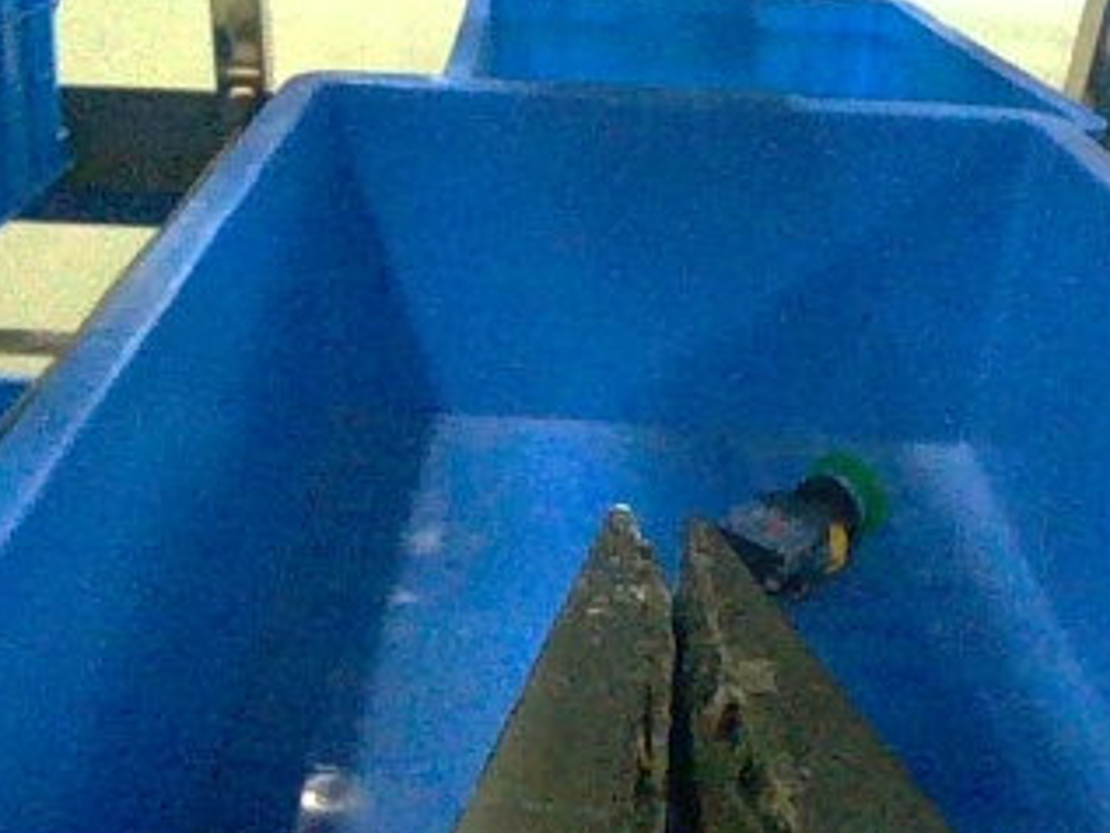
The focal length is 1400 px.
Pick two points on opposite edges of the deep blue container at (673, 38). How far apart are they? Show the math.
True size ≈ 36.0 cm
Edges: (464, 21), (1012, 66)
Size in the image = √((1012 - 464)² + (66 - 21)²) = 550 px
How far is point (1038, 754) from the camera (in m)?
0.484
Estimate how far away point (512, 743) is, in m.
0.075
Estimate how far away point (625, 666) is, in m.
0.081
